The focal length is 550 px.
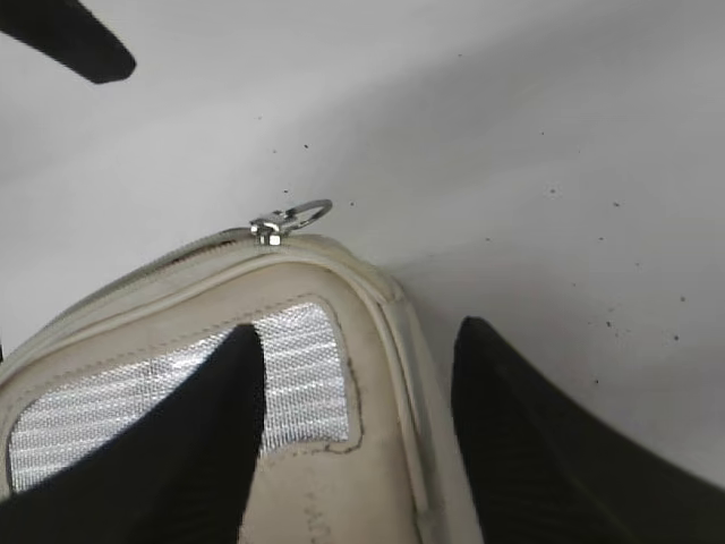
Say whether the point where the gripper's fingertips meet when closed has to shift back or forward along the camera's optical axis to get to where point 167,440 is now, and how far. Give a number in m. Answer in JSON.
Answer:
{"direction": "back", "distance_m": 0.045}

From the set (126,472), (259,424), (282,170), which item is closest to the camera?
(126,472)

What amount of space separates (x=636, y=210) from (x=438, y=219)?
9.2 centimetres

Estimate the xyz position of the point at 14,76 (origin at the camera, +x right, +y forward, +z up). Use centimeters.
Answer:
(-21.9, 35.0, 10.9)

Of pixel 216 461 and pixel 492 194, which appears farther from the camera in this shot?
pixel 492 194

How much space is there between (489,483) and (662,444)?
194 millimetres

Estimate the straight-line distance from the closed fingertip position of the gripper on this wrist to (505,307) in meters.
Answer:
0.165

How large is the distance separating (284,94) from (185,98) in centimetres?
6.1

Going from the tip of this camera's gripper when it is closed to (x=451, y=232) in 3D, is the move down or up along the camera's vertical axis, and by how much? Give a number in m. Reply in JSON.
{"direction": "up", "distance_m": 0.035}

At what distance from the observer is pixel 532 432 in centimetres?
7.8

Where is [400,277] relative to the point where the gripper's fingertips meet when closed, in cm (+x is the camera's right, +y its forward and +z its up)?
(1.9, 16.2, 1.2)

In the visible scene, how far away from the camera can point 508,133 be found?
0.923ft

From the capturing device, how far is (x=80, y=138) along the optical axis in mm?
334

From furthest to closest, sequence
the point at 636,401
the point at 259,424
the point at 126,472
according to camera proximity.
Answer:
the point at 636,401 > the point at 259,424 > the point at 126,472

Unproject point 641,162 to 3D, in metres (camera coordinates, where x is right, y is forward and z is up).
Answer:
(0.132, 0.267, 0.042)

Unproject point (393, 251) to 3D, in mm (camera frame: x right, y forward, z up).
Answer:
(15, 285, 0)

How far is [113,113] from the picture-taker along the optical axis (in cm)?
33.1

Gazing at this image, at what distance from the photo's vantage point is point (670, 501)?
6.1 cm

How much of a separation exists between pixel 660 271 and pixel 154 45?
301 millimetres

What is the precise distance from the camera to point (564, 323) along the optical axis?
10.40 inches

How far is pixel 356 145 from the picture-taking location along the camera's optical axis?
29.7cm

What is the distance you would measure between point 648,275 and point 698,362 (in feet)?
0.141

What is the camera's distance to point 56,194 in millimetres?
332

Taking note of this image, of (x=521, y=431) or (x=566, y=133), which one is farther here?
(x=566, y=133)

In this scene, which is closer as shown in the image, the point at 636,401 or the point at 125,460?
the point at 125,460

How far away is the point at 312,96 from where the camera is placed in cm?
30.6

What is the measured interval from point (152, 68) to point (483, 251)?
22.0cm
